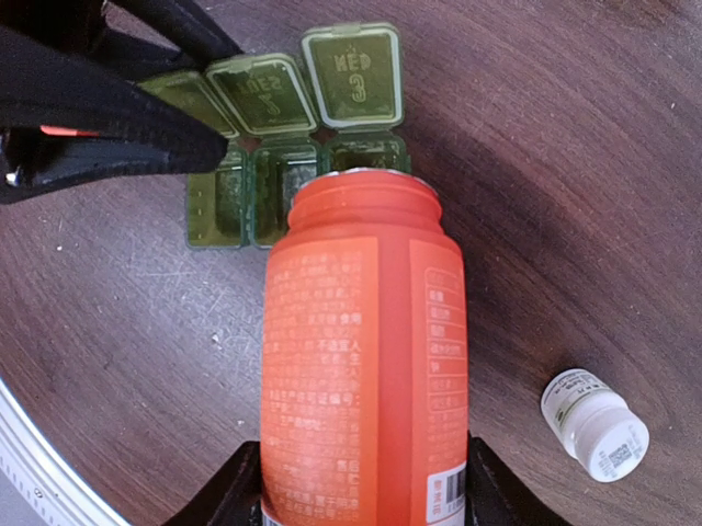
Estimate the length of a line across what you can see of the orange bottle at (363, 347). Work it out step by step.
Physical size ~ 4.7 cm
Edge pixels: (263, 347), (466, 347)
Size in pixels = 466 - 263 = 203 px
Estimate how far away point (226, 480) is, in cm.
6.8
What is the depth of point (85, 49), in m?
0.088
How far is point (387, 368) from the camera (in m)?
0.070
